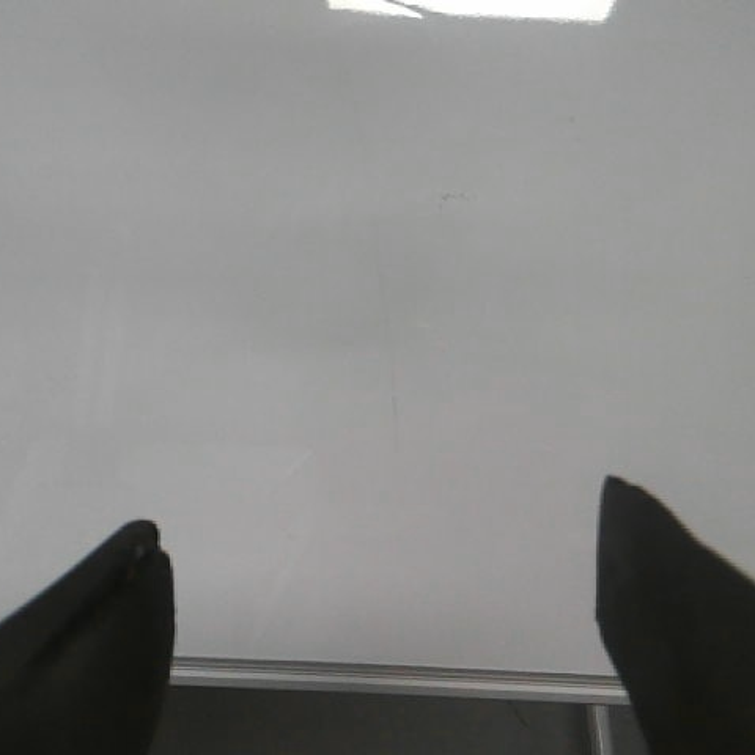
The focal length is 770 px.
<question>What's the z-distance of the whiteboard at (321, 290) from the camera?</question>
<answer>Looks like 32.8cm.</answer>
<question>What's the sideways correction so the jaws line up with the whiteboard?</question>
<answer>Best guess: 2.7cm left.</answer>
